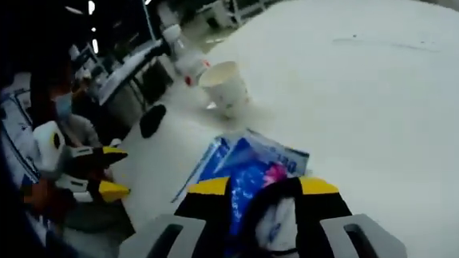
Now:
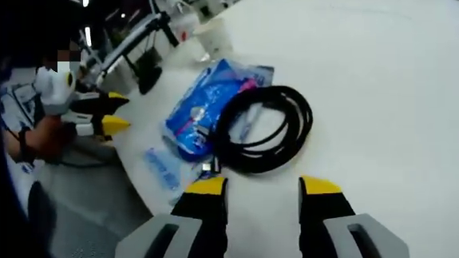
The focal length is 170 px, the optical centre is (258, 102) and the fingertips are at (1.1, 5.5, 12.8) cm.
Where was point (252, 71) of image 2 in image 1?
[280, 153]
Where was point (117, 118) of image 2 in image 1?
[115, 185]
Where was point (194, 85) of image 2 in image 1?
[206, 158]
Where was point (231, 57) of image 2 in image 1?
[250, 121]
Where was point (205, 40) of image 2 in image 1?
[214, 94]
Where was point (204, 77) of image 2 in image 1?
[218, 150]
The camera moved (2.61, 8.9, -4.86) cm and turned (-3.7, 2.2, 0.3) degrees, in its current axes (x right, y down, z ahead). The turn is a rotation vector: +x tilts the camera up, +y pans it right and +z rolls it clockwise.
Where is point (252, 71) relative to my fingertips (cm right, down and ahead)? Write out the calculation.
Same point in image 1: (280, 153)
Lens distortion: small
With the camera's turn undone = (280, 153) rotated by (3.7, -2.2, -0.3) degrees = (273, 141)
Shift in y = 141 - 71 = 70 px
Pixels from centre = 141 - 102 = 39 px
Depth = (focal length × move down - pixels from centre × move ahead) / shift = (170 × 8.9 - 39 × (-4.86)) / 70 = (1513 - (-189.54)) / 70 = 1702.54 / 70 = 24.3 cm
Right of the camera = (x - centre x) × depth / focal length = (252 - 258) × 24.3 / 170 = -0.9 cm
Down from the camera = (y - centre y) × depth / focal length = (71 - 102) × 24.3 / 170 = -4.4 cm
From the fingertips = (right, down, depth) - fingertips = (-0.9, -4.4, 24.3) - (1.1, 5.5, 12.8) = (-2.0, -9.9, 11.5) cm
Is that point where the fingertips would close? no
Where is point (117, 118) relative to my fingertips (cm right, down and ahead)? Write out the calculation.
Same point in image 1: (115, 185)
Lens distortion: too large to triangulate
Depth ≈ 19.8 cm
Right of the camera ≈ -22.1 cm
Down from the camera ≈ 2.6 cm
From the fingertips = (right, down, depth) - fingertips = (-22.1, 2.6, 19.8) - (1.1, 5.5, 12.8) = (-23.2, -2.9, 7.0) cm
Is that point where the fingertips would close? no
